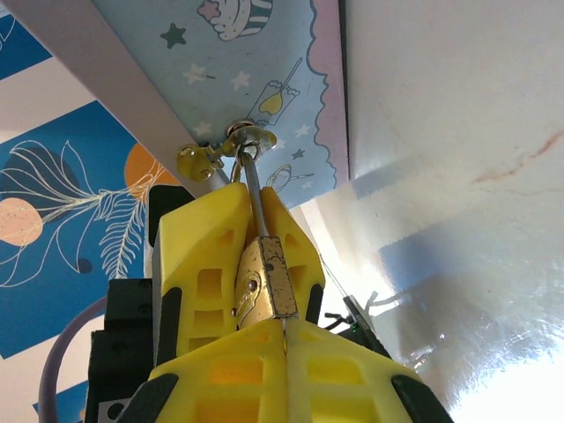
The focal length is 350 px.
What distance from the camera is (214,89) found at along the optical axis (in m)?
0.116

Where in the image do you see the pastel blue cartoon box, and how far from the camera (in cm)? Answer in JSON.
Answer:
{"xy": [264, 62], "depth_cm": 11.4}

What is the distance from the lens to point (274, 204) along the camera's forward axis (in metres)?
0.111

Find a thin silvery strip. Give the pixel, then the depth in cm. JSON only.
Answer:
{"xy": [285, 342], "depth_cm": 7.6}

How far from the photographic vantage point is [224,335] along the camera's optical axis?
0.115 meters

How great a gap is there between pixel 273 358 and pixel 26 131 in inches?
33.16

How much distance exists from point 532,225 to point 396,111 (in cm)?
5.2

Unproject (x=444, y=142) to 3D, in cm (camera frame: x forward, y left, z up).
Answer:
(8.6, -4.2, 1.7)

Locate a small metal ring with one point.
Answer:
(237, 166)

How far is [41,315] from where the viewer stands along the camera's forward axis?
0.762 meters

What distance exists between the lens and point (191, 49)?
102 mm

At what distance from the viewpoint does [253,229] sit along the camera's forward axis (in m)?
0.109

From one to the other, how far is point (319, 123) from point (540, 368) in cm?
11.1

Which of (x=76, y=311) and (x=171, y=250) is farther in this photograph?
(x=76, y=311)

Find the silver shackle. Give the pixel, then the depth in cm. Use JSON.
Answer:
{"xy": [256, 198], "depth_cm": 11.1}

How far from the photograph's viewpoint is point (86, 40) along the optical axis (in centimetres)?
9.1

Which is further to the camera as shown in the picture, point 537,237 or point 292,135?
point 292,135

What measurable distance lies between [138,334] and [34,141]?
2.435ft

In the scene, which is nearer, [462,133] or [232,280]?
[462,133]

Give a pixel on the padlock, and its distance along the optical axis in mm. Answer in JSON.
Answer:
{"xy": [264, 286], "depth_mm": 93}

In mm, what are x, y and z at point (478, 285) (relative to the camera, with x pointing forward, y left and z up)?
(102, -59, -23)

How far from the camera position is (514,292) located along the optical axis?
0.085 meters
